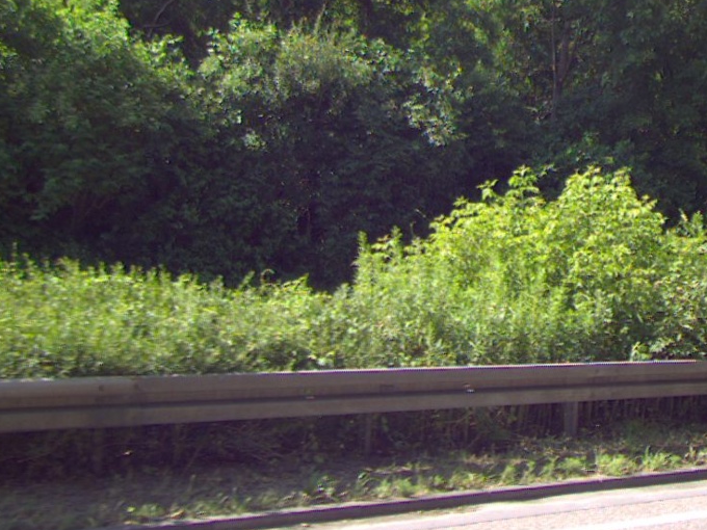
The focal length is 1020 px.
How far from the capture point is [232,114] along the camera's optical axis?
2474cm

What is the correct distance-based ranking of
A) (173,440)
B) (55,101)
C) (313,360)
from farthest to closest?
1. (55,101)
2. (313,360)
3. (173,440)

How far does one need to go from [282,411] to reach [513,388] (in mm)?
1971

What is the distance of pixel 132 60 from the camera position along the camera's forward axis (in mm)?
24133

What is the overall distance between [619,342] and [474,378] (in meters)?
2.03

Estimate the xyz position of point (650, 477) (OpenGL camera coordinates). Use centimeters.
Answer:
(229, -157, -778)

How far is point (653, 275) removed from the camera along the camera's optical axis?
9419mm

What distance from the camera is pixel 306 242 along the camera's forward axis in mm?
27420

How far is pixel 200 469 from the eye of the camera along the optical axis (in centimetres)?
686

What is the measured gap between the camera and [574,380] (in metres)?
8.22

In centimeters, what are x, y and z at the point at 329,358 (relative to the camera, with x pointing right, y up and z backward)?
(-18, -66, -756)

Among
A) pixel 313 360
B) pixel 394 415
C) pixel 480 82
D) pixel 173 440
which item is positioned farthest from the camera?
pixel 480 82

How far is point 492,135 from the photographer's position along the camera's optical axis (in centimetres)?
2854

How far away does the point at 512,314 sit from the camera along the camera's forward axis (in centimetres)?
835

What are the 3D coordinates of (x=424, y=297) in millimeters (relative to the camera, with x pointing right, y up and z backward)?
(618, -274, -8850)

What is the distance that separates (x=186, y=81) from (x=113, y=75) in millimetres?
2566

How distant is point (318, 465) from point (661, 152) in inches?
1044

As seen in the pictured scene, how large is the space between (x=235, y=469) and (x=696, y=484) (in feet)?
11.3

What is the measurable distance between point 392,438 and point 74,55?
58.0 feet

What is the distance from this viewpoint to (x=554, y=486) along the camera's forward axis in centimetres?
727

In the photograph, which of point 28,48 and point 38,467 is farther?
point 28,48

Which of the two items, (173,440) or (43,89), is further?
(43,89)

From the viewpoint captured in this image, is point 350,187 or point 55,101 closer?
point 55,101
